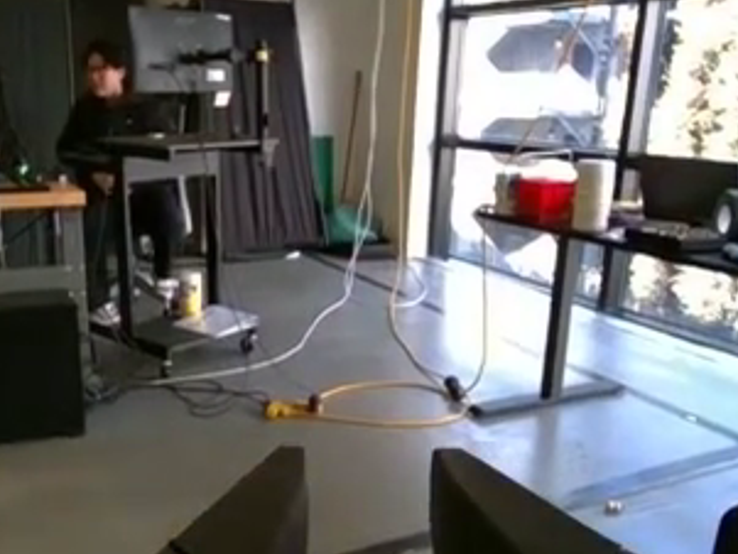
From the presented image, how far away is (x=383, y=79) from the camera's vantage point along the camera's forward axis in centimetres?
517.7

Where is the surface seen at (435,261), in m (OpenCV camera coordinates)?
(0.421, -0.095, 5.337)

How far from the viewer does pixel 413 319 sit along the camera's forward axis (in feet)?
13.83

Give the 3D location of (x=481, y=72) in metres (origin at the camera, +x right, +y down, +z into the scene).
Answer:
(0.663, -1.224, 4.993)

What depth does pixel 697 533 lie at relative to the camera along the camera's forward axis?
2.31 meters

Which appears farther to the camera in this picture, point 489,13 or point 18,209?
point 489,13

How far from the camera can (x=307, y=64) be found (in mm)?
5025

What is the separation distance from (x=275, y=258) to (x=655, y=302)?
2.33m

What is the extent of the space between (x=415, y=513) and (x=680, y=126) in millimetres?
2601

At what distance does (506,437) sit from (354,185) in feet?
9.07

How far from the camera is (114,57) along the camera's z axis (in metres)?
3.20

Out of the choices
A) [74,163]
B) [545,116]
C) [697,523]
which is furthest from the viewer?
[545,116]

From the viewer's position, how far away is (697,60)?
396.3 cm

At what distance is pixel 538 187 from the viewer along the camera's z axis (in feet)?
9.11

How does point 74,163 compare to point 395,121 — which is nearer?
point 74,163

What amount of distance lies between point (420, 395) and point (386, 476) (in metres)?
0.72

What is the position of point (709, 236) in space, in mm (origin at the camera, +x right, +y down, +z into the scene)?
(950, -108, 2344)

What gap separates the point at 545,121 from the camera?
4.62 meters

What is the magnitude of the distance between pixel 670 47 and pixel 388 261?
80.74 inches

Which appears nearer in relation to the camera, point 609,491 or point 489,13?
point 609,491

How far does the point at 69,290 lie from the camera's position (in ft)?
8.94

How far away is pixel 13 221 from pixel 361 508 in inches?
61.76

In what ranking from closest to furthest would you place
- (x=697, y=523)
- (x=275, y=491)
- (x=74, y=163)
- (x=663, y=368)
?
(x=275, y=491) → (x=697, y=523) → (x=74, y=163) → (x=663, y=368)
